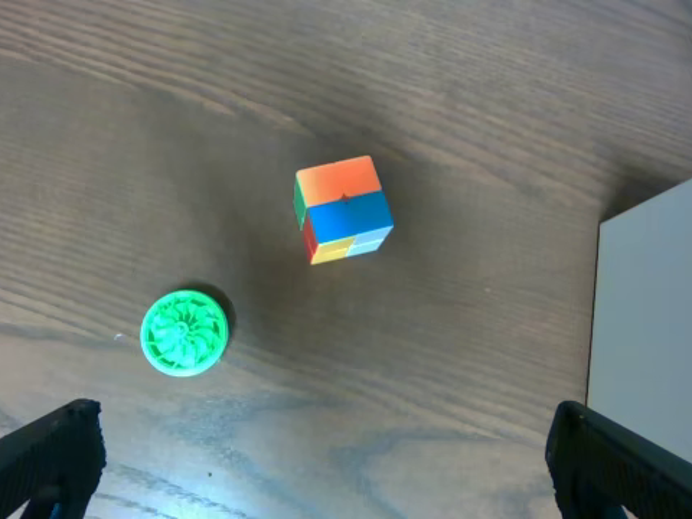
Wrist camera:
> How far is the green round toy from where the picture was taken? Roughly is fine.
~281 mm
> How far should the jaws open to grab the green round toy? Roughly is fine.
~51 mm
